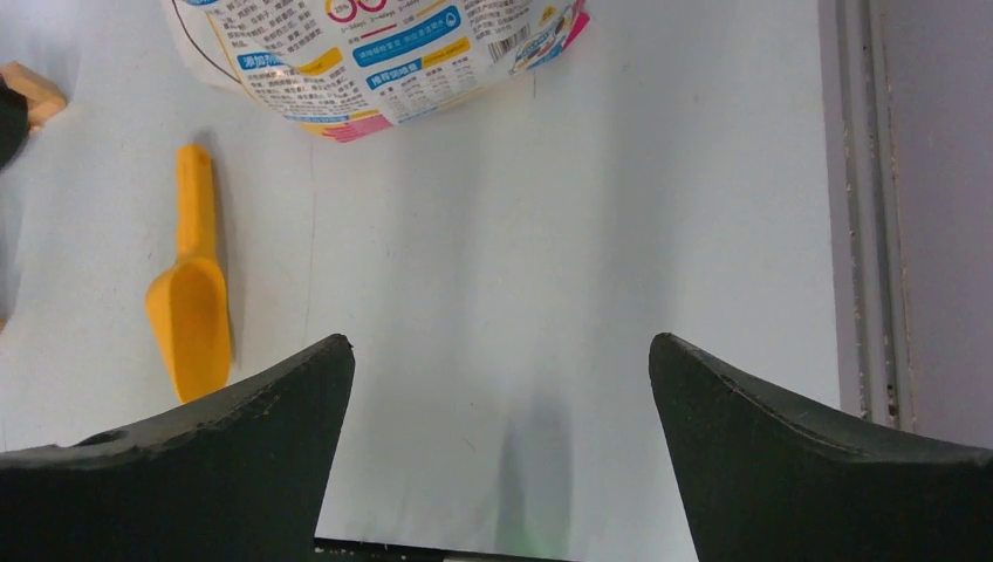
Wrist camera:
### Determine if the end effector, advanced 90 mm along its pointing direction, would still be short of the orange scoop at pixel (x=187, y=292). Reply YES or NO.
YES

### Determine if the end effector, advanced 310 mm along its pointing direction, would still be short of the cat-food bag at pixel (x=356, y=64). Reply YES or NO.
NO

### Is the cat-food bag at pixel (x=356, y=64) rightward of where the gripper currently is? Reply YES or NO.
NO

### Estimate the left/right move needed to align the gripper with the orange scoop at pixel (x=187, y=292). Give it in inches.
left: 9.6 in

